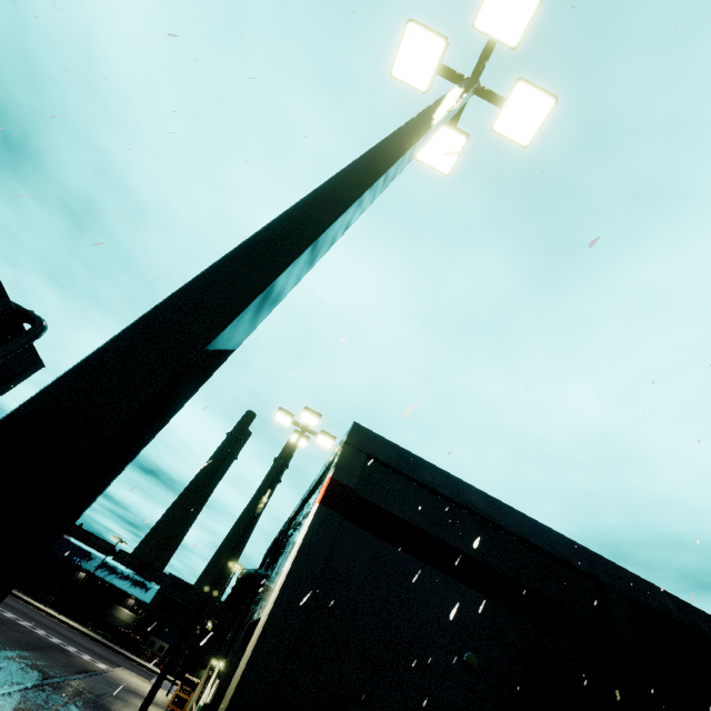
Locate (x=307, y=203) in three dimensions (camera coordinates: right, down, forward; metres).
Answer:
(-0.20, -0.63, 1.49)

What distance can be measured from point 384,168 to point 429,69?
4.75 meters

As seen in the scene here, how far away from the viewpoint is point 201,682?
23734mm

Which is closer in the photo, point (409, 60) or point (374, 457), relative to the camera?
point (409, 60)

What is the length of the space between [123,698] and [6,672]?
26.1 feet

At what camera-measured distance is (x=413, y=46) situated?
5.23 meters

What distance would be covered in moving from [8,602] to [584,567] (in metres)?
50.8

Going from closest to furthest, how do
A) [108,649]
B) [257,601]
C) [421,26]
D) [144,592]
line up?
[421,26] → [257,601] → [108,649] → [144,592]

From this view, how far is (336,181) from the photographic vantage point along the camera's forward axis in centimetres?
170

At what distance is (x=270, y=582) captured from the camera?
15.2m

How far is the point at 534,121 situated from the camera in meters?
5.30

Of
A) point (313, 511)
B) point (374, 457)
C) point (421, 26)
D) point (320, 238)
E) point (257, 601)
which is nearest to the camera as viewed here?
point (320, 238)

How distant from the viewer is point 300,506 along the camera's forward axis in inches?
752

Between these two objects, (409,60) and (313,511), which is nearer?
(409,60)

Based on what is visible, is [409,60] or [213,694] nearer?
[409,60]

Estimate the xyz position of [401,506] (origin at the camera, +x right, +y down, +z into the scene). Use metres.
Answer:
(1.66, 5.41, 12.78)

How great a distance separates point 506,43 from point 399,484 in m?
12.4

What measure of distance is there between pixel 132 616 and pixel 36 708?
63657 mm

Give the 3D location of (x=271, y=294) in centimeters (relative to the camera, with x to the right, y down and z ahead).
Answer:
(-28, -20, 118)

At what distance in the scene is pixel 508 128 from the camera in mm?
5461

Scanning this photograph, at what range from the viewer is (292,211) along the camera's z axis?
4.64 ft

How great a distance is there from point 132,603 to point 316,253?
81.6m

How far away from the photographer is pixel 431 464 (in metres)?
14.0
